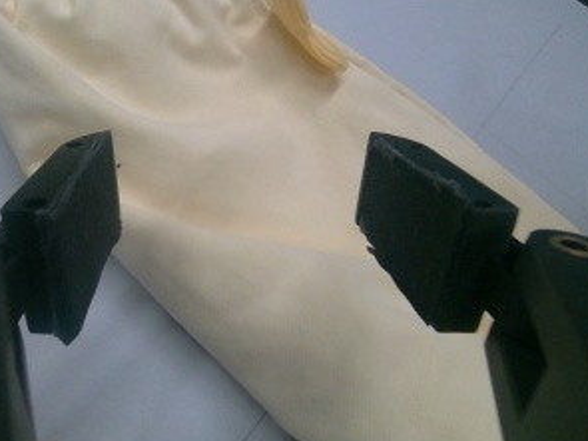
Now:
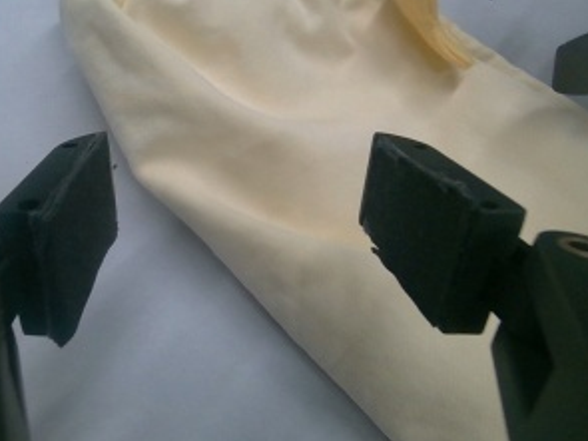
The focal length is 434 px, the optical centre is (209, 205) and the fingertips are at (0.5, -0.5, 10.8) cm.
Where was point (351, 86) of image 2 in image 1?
[239, 93]
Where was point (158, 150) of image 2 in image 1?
[45, 151]
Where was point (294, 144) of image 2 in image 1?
[185, 148]
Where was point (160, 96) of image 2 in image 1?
[46, 101]
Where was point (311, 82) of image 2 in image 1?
[198, 90]
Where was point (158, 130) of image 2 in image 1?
[46, 131]
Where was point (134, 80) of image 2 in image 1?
[21, 86]
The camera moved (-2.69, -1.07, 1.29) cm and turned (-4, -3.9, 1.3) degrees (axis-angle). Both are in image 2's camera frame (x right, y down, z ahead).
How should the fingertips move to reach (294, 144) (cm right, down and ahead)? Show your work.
Same point in image 1: (185, 148)
Lens distortion: small
Corrected for the turn = (185, 148) rotated by (4, 3.9, -1.3) degrees = (213, 117)
Shift in x = 213 − 294 = -81 px
Pixels from centre = 213 − 209 = 4 px
Depth = (focal length × move right − pixels from centre × move ahead) / shift = (434 × (-2.69) − 4 × 1.29) / (-81) = (-1167.46 − 5.16) / (-81) = -1172.62 / (-81) = 14.5 cm
Right of the camera = (x − centre x) × depth / focal length = (294 − 209) × 14.5 / 434 = 2.8 cm
Down from the camera = (y − centre y) × depth / focal length = (144 − 205) × 14.5 / 434 = -2.0 cm
Offset = (right, down, depth) − fingertips = (2.8, -2.0, 14.5) − (0.5, -0.5, 10.8) = (2.3, -1.5, 3.7) cm
Between the fingers? no
